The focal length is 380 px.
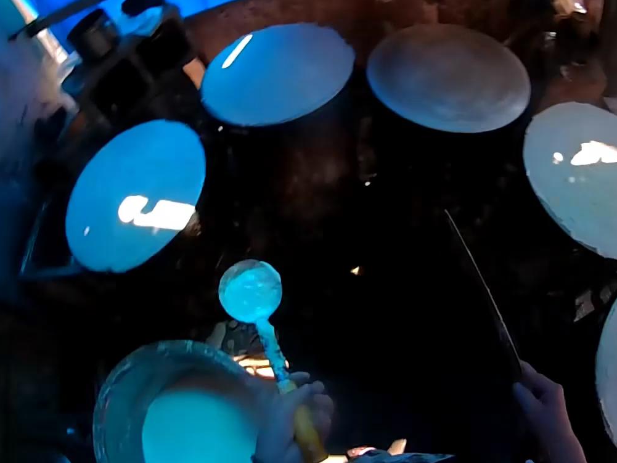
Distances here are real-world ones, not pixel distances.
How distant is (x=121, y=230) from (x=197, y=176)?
7.65 inches

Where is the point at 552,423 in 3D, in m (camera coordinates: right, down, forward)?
(0.313, 0.254, 0.369)

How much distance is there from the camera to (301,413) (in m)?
0.396

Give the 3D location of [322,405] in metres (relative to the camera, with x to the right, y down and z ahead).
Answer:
(0.014, 0.199, 0.401)

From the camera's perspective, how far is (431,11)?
98.1 cm

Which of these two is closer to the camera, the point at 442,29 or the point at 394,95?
the point at 394,95

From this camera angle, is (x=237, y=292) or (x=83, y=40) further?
(x=83, y=40)

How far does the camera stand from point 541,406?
38.8cm

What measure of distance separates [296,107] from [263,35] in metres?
0.319

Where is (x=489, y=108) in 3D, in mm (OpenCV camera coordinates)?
(373, -254, 688)

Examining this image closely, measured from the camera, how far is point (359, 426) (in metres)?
1.230

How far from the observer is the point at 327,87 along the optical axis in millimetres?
778

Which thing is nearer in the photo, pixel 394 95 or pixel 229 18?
pixel 394 95

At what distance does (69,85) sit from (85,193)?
375 millimetres

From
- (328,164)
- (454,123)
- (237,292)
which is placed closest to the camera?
(237,292)

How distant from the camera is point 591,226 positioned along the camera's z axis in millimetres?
536

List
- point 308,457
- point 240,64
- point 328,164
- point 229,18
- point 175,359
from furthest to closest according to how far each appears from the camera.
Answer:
point 229,18, point 328,164, point 240,64, point 175,359, point 308,457

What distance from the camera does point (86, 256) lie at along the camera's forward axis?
70.6cm

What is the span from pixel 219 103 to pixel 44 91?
883 mm

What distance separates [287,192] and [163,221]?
15.95 inches

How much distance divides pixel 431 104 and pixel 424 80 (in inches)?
3.03

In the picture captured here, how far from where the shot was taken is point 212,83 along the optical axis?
2.858 feet

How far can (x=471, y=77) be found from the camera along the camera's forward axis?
2.393 feet
